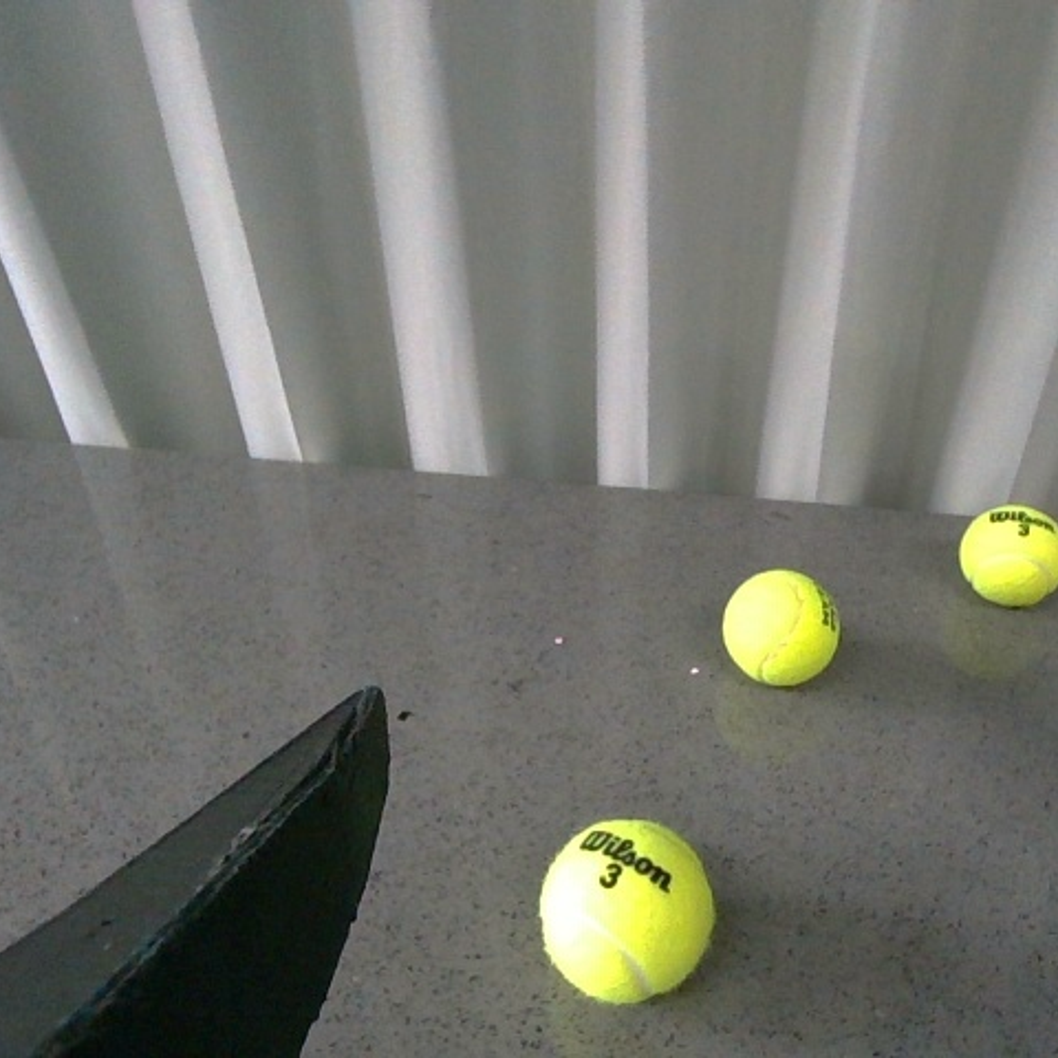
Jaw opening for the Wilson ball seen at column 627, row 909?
Around 6.8 centimeters.

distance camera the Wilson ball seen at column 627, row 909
Around 32.1 centimeters.

